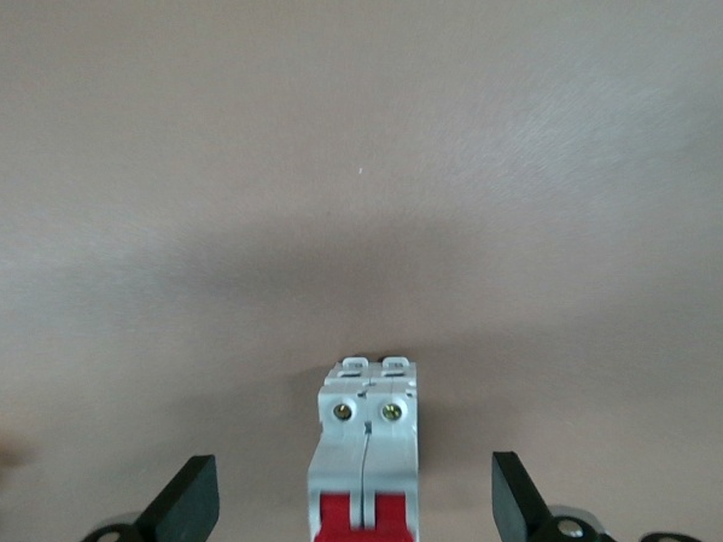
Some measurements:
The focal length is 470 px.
To aim at the breaker at column 362, row 473, where should the TCP go, across and up or down in centimetres? Answer in JSON. Count right and down as positive.
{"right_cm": 0.3, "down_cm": 0.1}
Need depth of the breaker at column 362, row 473 from the camera. [centimetres] Answer in JSON.
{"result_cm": 15.7}
